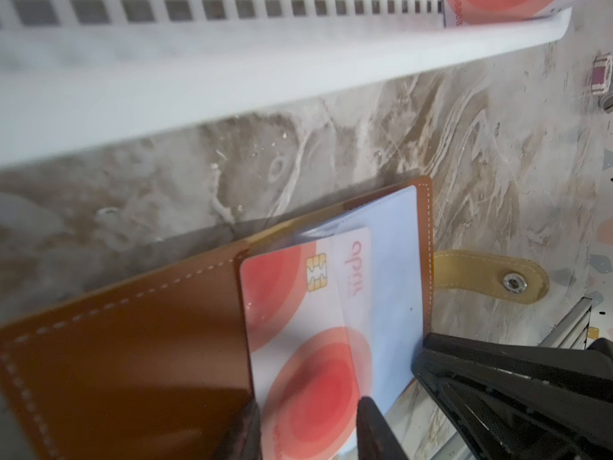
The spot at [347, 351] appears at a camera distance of 12 centimetres.
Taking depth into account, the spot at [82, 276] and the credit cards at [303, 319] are 6 centimetres apart.
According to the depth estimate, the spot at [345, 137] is 12 centimetres from the camera.
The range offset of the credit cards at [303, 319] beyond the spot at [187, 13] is 2 centimetres.
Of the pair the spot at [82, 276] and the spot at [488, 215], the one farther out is the spot at [488, 215].
